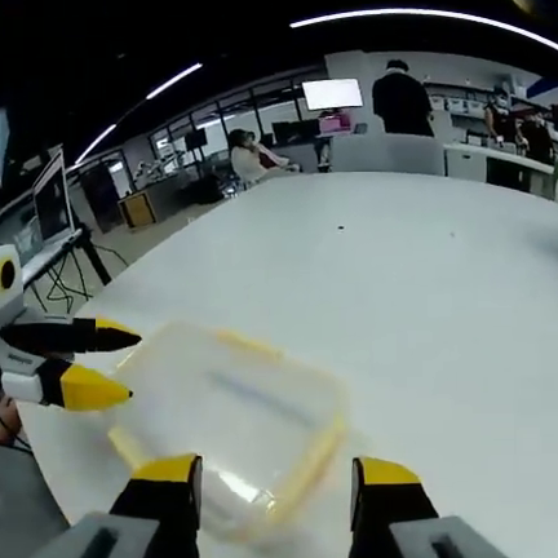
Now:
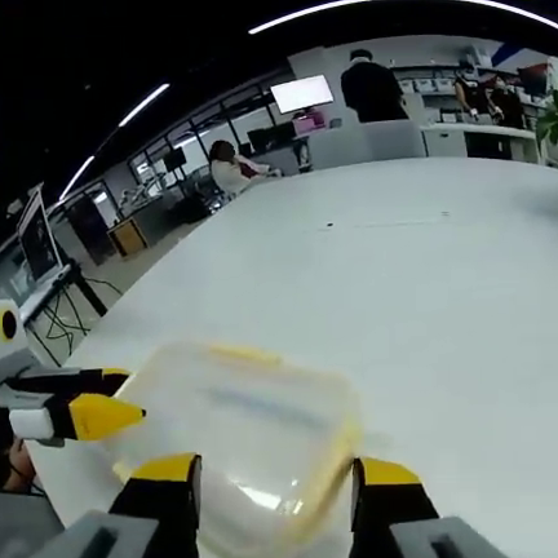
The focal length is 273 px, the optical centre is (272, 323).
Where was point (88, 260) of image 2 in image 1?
[95, 226]
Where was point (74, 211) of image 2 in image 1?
[88, 176]
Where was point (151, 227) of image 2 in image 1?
[162, 203]
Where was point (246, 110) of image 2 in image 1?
[274, 100]
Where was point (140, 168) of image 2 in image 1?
[159, 143]
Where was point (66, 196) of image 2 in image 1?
[82, 161]
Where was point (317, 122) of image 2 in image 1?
[343, 123]
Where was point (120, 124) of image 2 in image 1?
[148, 97]
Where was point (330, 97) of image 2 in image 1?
[359, 102]
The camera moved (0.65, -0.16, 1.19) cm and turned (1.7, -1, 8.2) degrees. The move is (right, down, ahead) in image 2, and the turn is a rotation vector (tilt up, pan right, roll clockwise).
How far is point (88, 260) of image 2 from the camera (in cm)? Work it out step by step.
Match in image 1: (95, 226)
Lens distortion: too large to triangulate
Estimated depth: about 413.6 cm
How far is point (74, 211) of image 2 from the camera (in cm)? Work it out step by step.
Match in image 1: (88, 176)
Lens distortion: too large to triangulate
Estimated depth: about 383.7 cm
